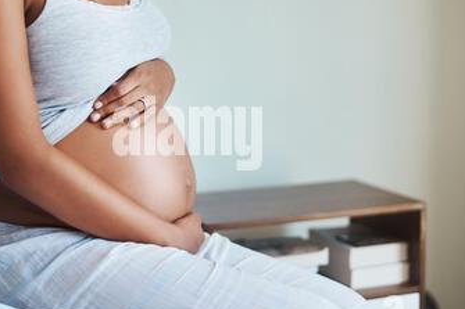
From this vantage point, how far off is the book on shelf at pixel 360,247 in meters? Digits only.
2.01
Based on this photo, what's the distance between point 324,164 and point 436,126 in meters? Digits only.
0.27
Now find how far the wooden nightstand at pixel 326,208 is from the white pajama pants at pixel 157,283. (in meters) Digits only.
0.65
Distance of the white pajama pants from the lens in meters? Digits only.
1.38
